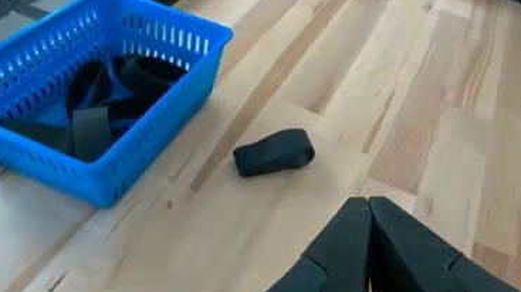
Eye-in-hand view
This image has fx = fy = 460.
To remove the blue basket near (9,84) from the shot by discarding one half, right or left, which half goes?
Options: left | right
left
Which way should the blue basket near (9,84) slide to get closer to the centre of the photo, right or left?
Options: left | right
right
